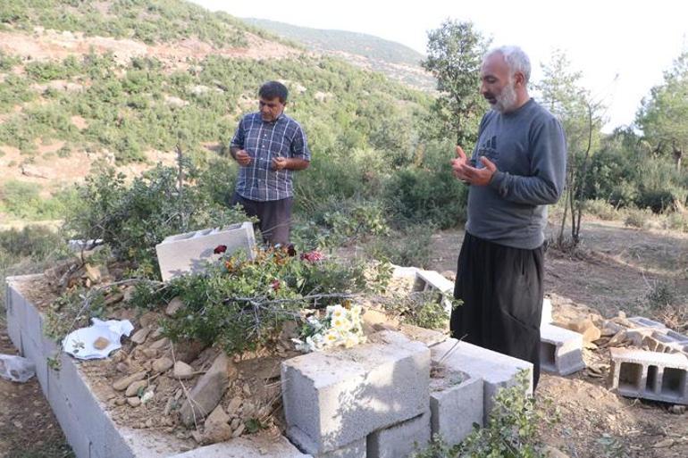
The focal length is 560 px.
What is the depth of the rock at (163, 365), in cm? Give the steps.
Edges: (151, 365), (173, 365)
Physical span: about 9.6 cm
Span in pixels = 173 - 151 = 22 px
Distance = focal length * physical span / span in pixels = 560 * 9.6 / 22 = 244.4 cm
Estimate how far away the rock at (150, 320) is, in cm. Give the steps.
Edges: (139, 319), (158, 319)
Physical span: about 10.1 cm
Span in pixels = 158 - 139 = 19 px
Distance = focal length * physical span / span in pixels = 560 * 10.1 / 19 = 297.7 cm
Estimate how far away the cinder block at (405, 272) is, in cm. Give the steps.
Edges: (392, 266), (419, 269)
Physical span: about 21.2 cm
Span in pixels = sqrt((419 - 392)^2 + (269 - 266)^2) = 27 px
Distance = focal length * physical span / span in pixels = 560 * 21.2 / 27 = 439.7 cm
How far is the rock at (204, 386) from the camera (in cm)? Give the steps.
Edges: (231, 361), (182, 423)
Physical span: about 30.7 cm
Span in pixels = sqrt((231 - 182)^2 + (423 - 361)^2) = 79 px
Distance = focal length * physical span / span in pixels = 560 * 30.7 / 79 = 217.6 cm
